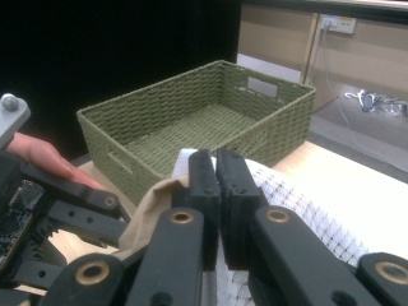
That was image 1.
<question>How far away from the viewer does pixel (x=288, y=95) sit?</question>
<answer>Pixel (x=288, y=95) appears at a camera distance of 58.8 cm.</answer>
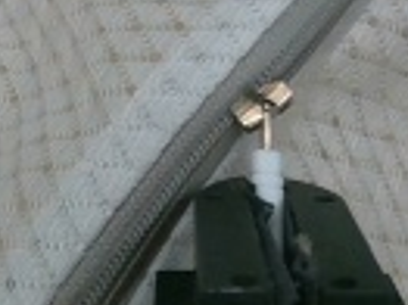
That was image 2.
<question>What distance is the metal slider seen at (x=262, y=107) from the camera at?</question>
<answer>The camera is separated from the metal slider seen at (x=262, y=107) by 11.1 cm.</answer>
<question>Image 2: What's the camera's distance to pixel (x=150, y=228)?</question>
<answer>The estimated depth of pixel (x=150, y=228) from the camera is 10.6 cm.</answer>
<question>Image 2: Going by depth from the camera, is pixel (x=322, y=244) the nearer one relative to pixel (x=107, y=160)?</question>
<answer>yes</answer>
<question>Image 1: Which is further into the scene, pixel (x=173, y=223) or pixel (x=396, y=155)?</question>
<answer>Of pixel (x=173, y=223) and pixel (x=396, y=155), the camera is farther from pixel (x=396, y=155).</answer>
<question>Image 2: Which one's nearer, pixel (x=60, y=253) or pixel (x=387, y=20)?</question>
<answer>From the camera's viewpoint, the closer of pixel (x=60, y=253) and pixel (x=387, y=20) is pixel (x=60, y=253).</answer>
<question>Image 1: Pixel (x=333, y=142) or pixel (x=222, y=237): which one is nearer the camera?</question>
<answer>Of the two, pixel (x=333, y=142) and pixel (x=222, y=237), the one nearest the camera is pixel (x=222, y=237).</answer>
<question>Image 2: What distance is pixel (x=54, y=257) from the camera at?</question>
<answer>Pixel (x=54, y=257) appears at a camera distance of 10.1 cm.</answer>
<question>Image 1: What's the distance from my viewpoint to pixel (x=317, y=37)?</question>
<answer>The distance from the camera to pixel (x=317, y=37) is 156.2 cm.</answer>
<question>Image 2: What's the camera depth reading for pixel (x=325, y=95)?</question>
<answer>Relative to the camera, pixel (x=325, y=95) sits at a depth of 12.4 cm.</answer>
